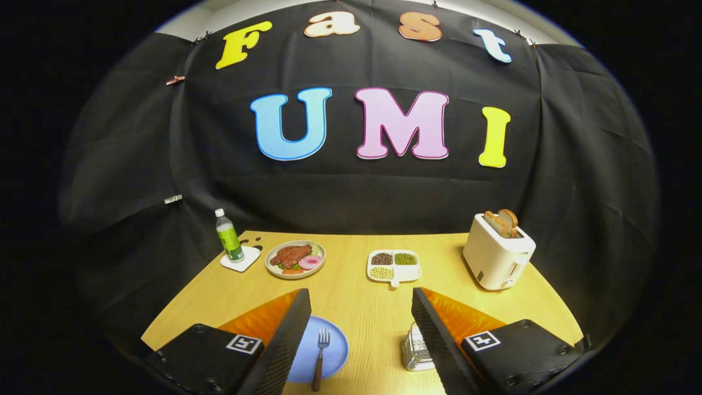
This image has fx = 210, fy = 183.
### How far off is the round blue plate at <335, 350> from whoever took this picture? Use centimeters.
29.9 centimeters

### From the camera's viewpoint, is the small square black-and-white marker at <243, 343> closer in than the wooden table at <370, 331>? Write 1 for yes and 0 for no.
1

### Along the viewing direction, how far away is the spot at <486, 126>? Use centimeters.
65.1 centimeters

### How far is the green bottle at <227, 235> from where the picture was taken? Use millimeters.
602 millimeters

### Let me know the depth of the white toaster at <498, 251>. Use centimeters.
39.1 centimeters

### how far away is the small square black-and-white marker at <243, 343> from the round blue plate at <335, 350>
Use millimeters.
360 millimeters

